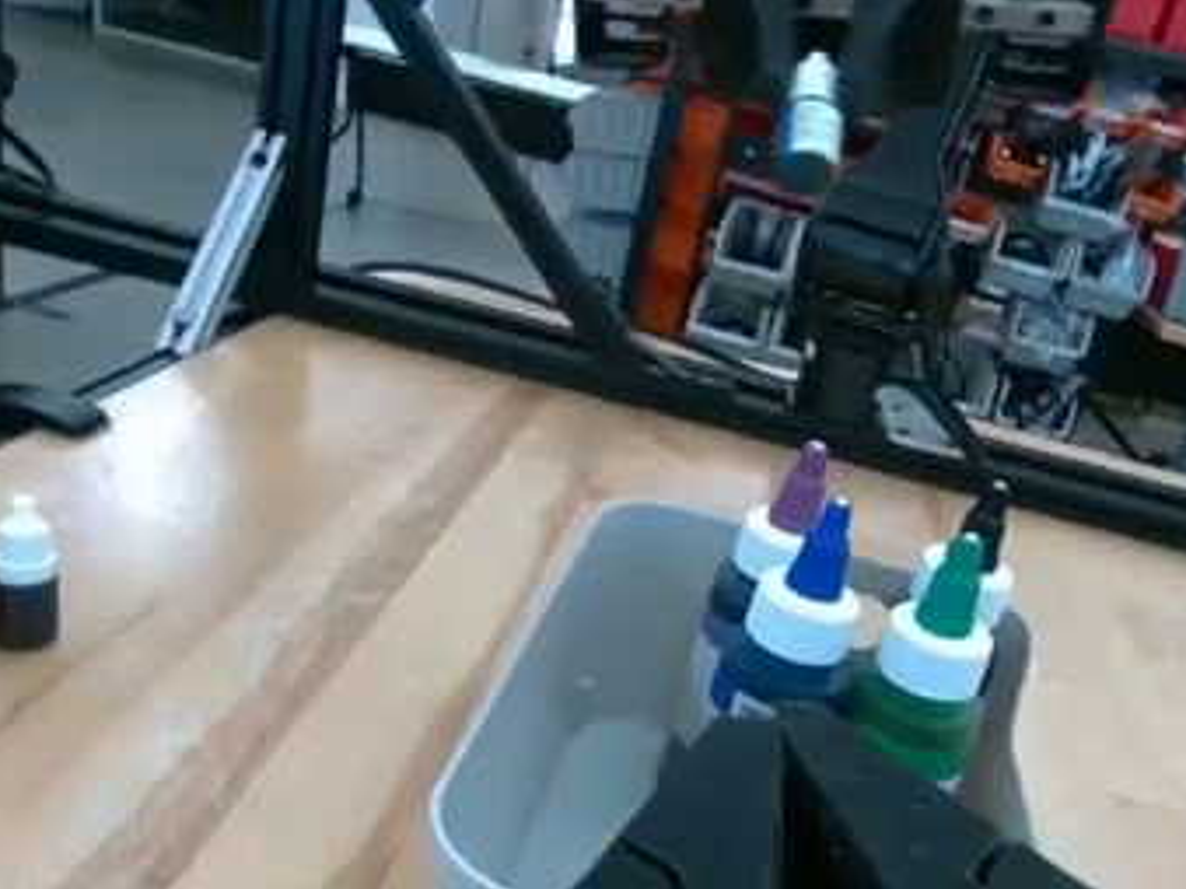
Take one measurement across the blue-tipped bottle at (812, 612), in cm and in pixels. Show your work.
Real size ≈ 2.9 cm
Endpoints: (752, 603), (859, 619)
Apparent size = √((859 - 752)² + (619 - 603)²) = 108 px
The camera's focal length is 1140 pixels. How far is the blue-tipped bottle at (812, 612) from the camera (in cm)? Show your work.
Depth = focal length · real size / apparent size = 1140 · 2.9 / 108 = 30.6 cm
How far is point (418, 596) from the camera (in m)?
0.439
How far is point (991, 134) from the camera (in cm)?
211.1
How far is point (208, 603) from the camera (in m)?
0.403
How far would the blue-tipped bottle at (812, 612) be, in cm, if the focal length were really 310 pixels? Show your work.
Depth = focal length · real size / apparent size = 310 · 2.9 / 108 = 8.3 cm
